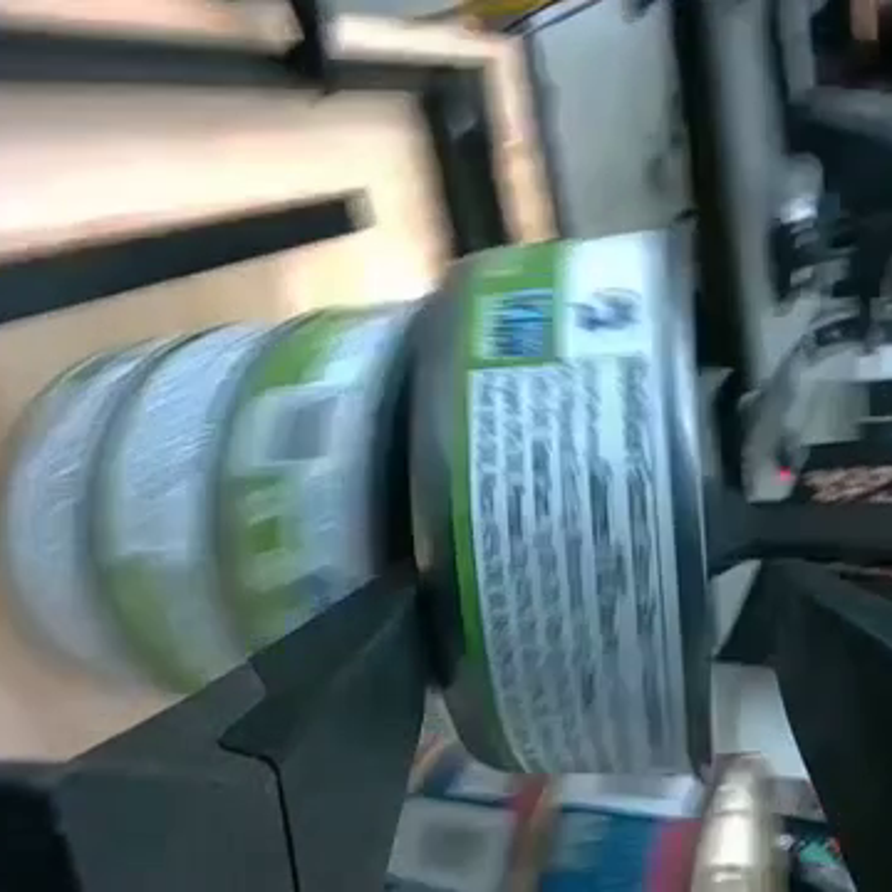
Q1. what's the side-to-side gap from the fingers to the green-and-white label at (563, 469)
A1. Left 0.6 centimeters.

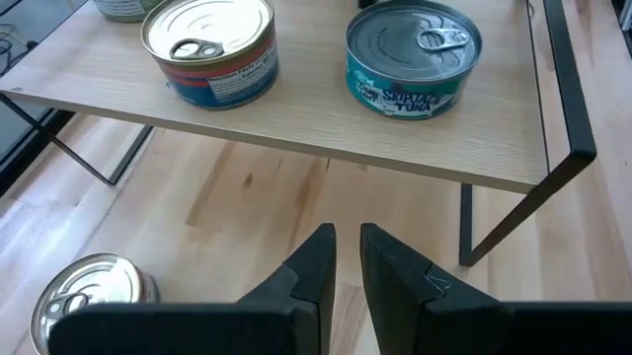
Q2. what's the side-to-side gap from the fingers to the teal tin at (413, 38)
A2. Right 5.0 centimeters.

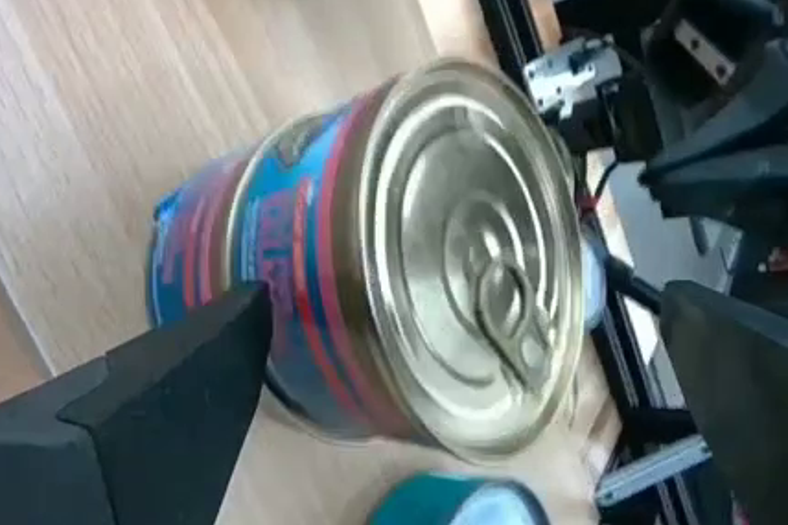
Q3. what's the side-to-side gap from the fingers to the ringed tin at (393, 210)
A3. Left 1.4 centimeters.

